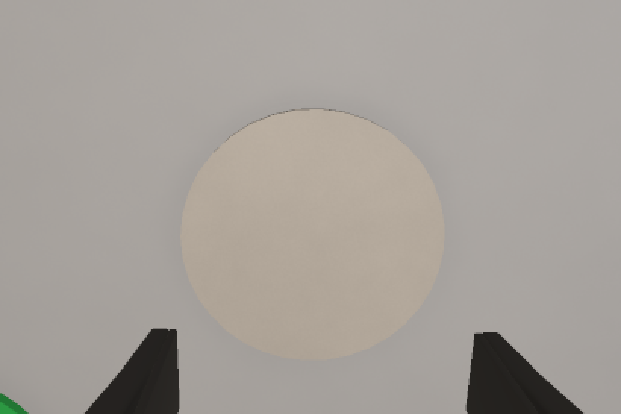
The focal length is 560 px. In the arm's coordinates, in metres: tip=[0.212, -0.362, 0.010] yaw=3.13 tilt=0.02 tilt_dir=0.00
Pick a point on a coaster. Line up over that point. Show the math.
Coaster: at (312, 234)
Where the gripper would land: (314, 249)
Gap right in the image: about -0.001 m
Gap up in the image: about 0.006 m
Image right, in the arm's axes = (cos(yaw), sin(yaw)) = (cos(3.13), sin(3.13)) = (-1.000, 0.012)
Image up, in the arm's axes = (-sin(yaw), cos(yaw)) = (-0.012, -1.000)
Move = gap right * image right + gap up * image up = -0.001 * (-1.000, 0.012) + 0.006 * (-0.012, -1.000) = (0.001, -0.006) m
New position = tip + move = (0.212, -0.362) + (0.001, -0.006) = (0.213, -0.368) m
Length of the move = sqrt(0.001^2 + (-0.006)^2) = 0.006 m
Lined up to begin with (within 0.02 m)? 0.006 < 0.02, so yes
